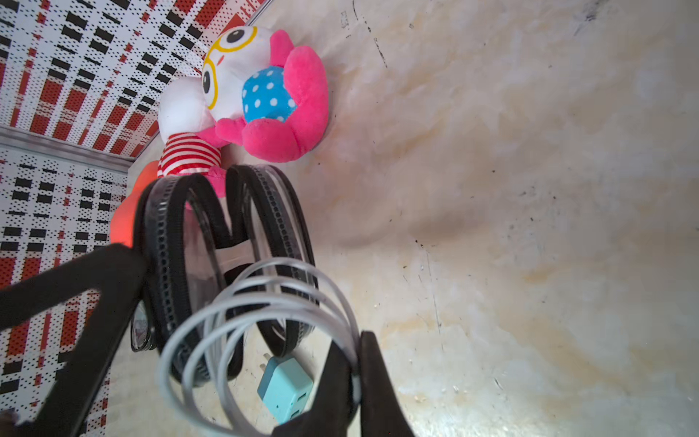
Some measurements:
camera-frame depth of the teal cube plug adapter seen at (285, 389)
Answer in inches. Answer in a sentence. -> From the viewpoint of this photo, the teal cube plug adapter seen at (285, 389) is 9.0 in away.
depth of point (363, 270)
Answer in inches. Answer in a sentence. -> From the viewpoint of this photo, point (363, 270) is 9.2 in away.
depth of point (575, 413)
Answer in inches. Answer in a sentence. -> From the viewpoint of this photo, point (575, 413) is 5.7 in away.
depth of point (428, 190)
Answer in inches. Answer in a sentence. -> From the viewpoint of this photo, point (428, 190) is 8.3 in away.
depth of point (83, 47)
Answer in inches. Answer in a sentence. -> From the viewpoint of this photo, point (83, 47) is 17.9 in away.
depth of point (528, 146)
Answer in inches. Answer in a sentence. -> From the viewpoint of this photo, point (528, 146) is 7.0 in away.
